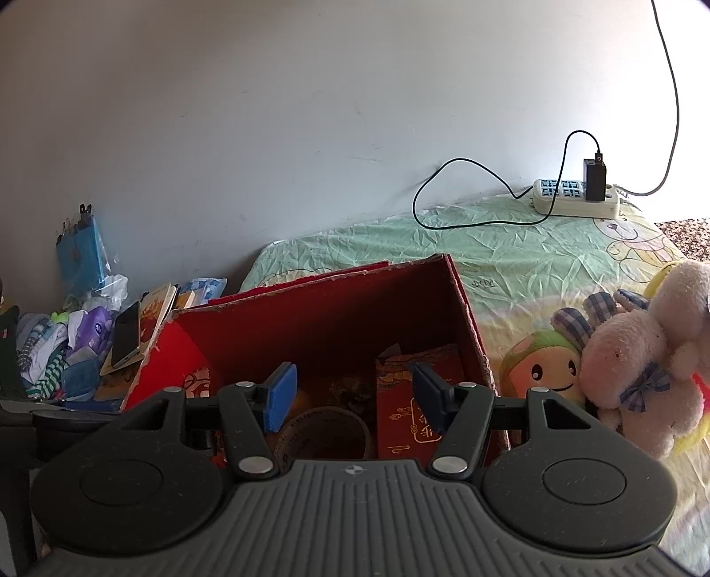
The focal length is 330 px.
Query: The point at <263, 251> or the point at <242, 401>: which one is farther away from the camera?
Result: Probably the point at <263, 251>.
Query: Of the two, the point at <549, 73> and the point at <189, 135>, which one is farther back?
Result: Farther: the point at <189, 135>
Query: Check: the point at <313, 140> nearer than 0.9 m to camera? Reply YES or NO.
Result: YES
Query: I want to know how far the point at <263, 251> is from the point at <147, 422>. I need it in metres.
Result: I'd say 0.64 m.
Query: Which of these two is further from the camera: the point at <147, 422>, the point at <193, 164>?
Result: The point at <193, 164> is more distant.
